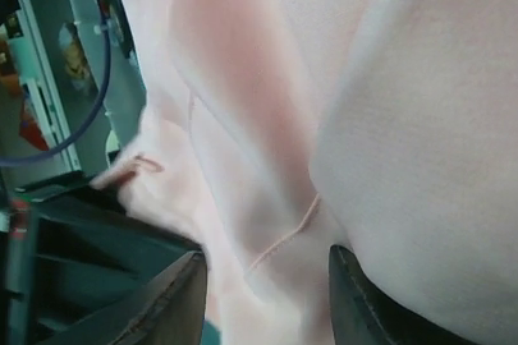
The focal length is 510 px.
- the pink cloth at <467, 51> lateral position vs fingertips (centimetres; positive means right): +3.4
